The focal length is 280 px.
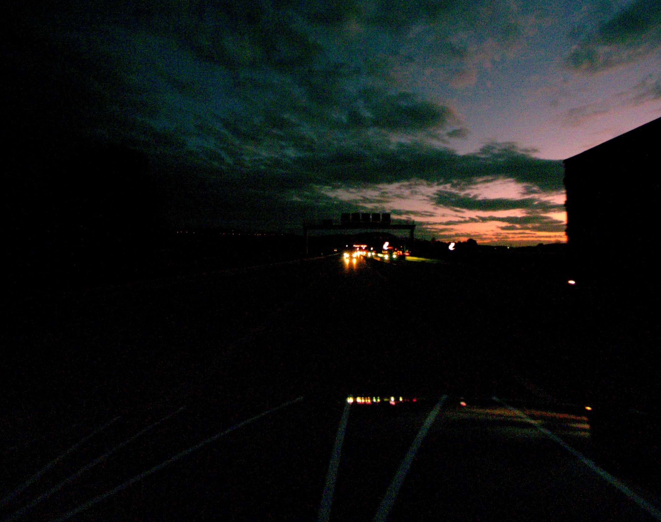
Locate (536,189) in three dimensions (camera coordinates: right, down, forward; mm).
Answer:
(6467, -2211, 8241)

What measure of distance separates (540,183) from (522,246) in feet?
7.02

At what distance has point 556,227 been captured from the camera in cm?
749

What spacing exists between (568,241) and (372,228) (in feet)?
150

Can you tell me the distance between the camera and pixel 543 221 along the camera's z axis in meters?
8.02

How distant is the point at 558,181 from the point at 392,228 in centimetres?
4520

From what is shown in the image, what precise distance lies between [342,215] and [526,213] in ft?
147

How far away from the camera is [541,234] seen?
8136 mm

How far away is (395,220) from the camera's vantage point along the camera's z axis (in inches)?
2016

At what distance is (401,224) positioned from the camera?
51150 millimetres

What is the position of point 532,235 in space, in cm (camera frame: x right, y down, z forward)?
(653, -83, 852)

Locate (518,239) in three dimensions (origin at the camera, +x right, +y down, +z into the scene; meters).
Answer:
(6.60, -0.73, 9.31)

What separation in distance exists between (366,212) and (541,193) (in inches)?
1783

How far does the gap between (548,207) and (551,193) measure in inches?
17.0

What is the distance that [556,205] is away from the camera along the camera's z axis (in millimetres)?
7453

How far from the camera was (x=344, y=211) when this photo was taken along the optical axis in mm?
50890

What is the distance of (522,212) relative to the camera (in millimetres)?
9013

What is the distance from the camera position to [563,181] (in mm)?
7166
